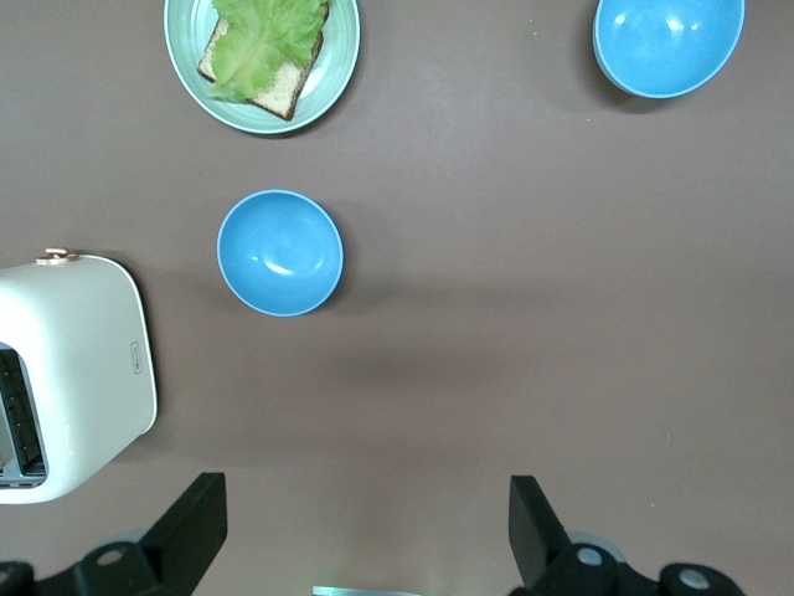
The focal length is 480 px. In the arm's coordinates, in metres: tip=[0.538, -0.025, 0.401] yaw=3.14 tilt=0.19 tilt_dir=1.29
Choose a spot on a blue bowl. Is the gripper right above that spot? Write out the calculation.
Blue bowl: pixel (279, 245)
Going straight down, the gripper lands at: (409, 262)
Error right in the image ≈ -0.150 m
Error up in the image ≈ 0.024 m
Image right, in the arm's axes = (cos(yaw), sin(yaw)) = (cos(3.14), sin(3.14)) = (-1.000, 0.002)
Image up, in the arm's axes = (-sin(yaw), cos(yaw)) = (-0.002, -1.000)
Move = error right × image right + error up × image up = -0.150 × (-1.000, 0.002) + 0.024 × (-0.002, -1.000) = (0.150, -0.024) m
Target = tip + move = (0.538, -0.025) + (0.150, -0.024) = (0.688, -0.049) m
Distance to move = √(0.150² + (-0.024)²) = 0.152 m
Lined up (within 0.02 m)? 0.152 ≥ 0.02, so no
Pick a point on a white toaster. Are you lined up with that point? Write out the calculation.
White toaster: pixel (78, 394)
Going straight down, the gripper lands at: (409, 262)
Error right in the image ≈ -0.316 m
Error up in the image ≈ -0.097 m
Image right, in the arm's axes = (cos(yaw), sin(yaw)) = (cos(3.14), sin(3.14)) = (-1.000, 0.002)
Image up, in the arm's axes = (-sin(yaw), cos(yaw)) = (-0.002, -1.000)
Move = error right × image right + error up × image up = -0.316 × (-1.000, 0.002) + (-0.097) × (-0.002, -1.000) = (0.316, 0.096) m
Target = tip + move = (0.538, -0.025) + (0.316, 0.096) = (0.854, 0.071) m
Distance to move = √(0.316² + 0.096²) = 0.330 m
Lined up (within 0.02 m)? 0.330 ≥ 0.02, so no
